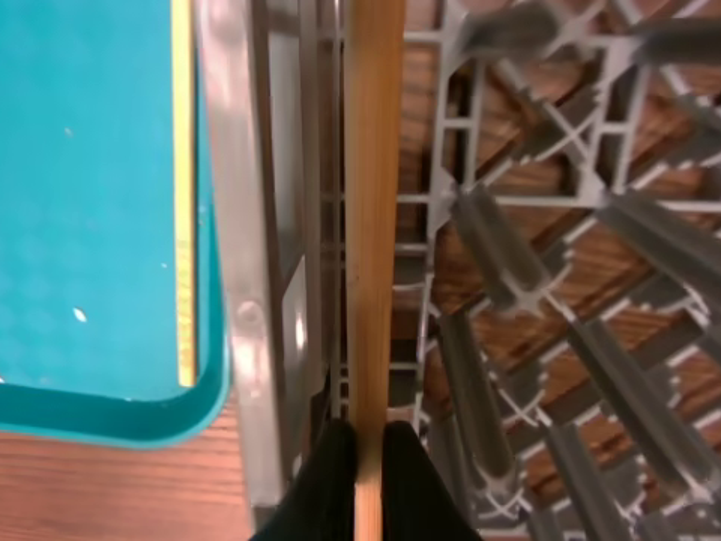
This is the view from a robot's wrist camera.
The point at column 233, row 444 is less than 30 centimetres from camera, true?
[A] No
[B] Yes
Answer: B
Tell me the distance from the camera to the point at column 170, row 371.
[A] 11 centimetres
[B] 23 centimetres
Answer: B
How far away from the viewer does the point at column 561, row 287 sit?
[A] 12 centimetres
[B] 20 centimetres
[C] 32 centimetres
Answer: B
